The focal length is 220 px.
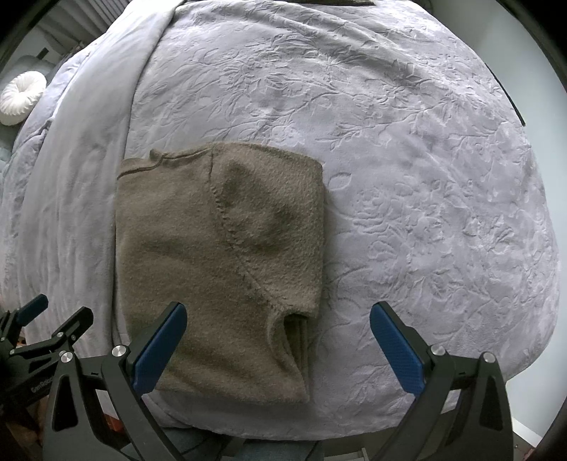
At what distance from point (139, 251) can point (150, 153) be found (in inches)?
5.46

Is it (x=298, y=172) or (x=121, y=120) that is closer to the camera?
(x=298, y=172)

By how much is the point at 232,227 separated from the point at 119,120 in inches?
12.88

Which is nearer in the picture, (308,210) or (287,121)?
(308,210)

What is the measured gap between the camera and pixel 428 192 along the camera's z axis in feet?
0.658

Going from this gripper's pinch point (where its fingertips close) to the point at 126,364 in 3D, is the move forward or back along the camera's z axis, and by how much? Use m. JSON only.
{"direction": "back", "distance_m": 0.072}

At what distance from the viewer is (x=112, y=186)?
25.8 cm

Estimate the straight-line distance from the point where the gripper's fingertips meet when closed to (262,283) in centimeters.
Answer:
5.5

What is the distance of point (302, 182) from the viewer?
0.638 feet

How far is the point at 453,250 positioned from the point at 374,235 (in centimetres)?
9.9

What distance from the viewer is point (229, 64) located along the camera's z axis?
249 mm

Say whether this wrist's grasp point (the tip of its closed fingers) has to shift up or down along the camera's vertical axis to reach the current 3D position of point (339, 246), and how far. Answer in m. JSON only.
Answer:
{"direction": "up", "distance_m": 0.033}

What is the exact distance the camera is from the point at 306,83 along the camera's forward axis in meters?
0.234

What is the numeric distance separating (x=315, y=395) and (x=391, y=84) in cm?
39.6

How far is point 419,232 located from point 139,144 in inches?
15.69

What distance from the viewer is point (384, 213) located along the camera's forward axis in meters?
0.199

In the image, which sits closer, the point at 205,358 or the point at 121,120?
the point at 205,358

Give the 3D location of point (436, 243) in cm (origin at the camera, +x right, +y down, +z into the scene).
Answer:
(16.4, 0.1, 18.4)

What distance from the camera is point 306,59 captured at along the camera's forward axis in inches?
9.18

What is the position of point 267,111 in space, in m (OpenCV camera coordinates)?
(-0.013, -0.164, 0.239)

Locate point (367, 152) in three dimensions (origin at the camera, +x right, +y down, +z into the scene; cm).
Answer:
(10.0, -10.1, 21.6)

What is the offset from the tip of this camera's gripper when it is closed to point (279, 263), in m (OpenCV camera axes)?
(0.000, -0.019, 0.055)

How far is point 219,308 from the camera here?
7.32 inches

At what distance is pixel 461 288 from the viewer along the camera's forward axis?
6.62 inches

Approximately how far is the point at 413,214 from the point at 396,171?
53mm
